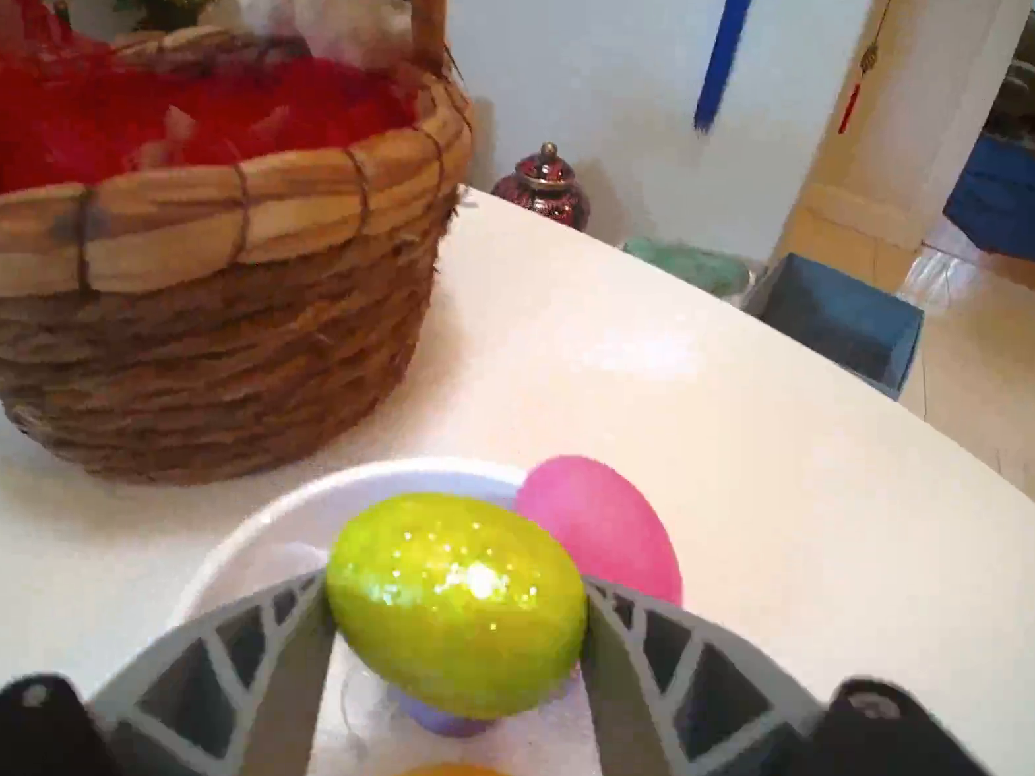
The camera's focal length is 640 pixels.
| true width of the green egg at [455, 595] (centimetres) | 4.5 |
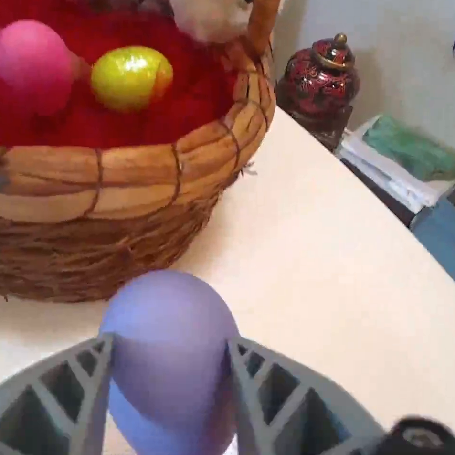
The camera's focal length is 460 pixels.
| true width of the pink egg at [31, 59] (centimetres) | 4.6 |
